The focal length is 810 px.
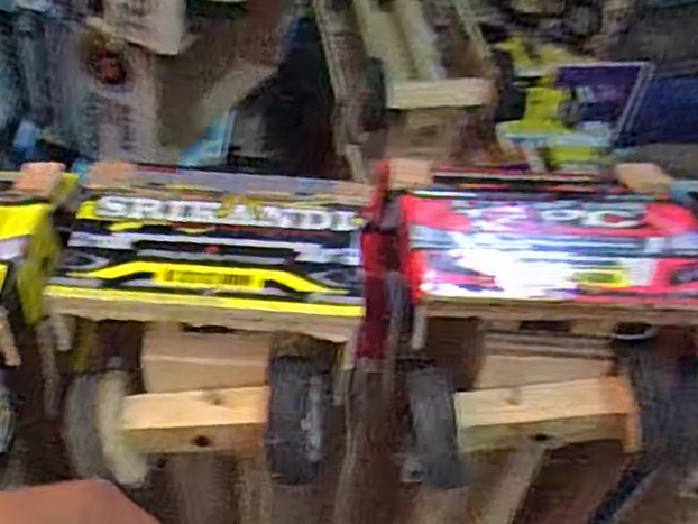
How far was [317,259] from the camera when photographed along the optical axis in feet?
1.242

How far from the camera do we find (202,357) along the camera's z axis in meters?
0.379

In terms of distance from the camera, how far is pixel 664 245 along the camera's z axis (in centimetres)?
39.7

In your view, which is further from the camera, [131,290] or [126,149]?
[126,149]

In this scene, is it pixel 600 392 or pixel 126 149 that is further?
pixel 126 149

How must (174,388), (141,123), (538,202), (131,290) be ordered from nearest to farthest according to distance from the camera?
(131,290)
(174,388)
(538,202)
(141,123)

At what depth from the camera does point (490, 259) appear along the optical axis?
0.387 m

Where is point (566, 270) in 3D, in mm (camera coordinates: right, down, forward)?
(96, 5, 384)

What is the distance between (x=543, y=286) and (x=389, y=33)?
0.583m

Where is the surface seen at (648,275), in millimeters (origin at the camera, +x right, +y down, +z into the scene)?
(128, 7, 377)

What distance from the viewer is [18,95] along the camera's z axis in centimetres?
76.3

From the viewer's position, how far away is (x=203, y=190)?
1.381 ft

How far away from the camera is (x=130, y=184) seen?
16.11 inches

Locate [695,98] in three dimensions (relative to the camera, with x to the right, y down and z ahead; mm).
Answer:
(479, -225, 1256)

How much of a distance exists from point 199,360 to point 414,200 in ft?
0.432

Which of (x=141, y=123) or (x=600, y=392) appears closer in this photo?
(x=600, y=392)

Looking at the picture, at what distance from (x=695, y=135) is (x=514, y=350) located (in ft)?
3.262

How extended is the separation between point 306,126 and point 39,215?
1.876 ft

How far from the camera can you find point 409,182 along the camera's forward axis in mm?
427

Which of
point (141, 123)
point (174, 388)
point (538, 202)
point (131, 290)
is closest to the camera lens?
point (131, 290)

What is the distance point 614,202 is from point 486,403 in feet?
0.380

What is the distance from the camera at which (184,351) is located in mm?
380

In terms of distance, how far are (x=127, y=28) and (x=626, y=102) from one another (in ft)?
2.347
